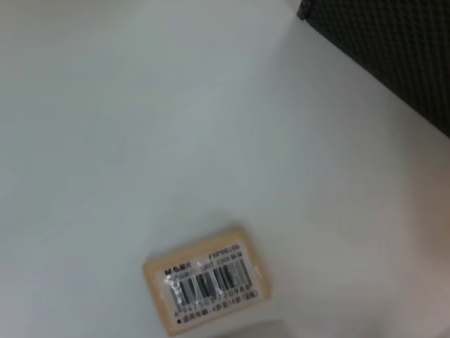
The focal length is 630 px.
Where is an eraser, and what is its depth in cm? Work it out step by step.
Position in the image: (202, 282)
Edges: (154, 301), (258, 259)
Span in pixels = sqrt((258 - 154)**2 + (301 - 259)**2) = 112 px
Real span ~ 3.2 cm
Depth = focal length * real span / span in pixels = 630 * 3.2 / 112 = 18.0 cm
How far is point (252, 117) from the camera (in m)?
0.193
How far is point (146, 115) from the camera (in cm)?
19.5
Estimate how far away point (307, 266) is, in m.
0.189
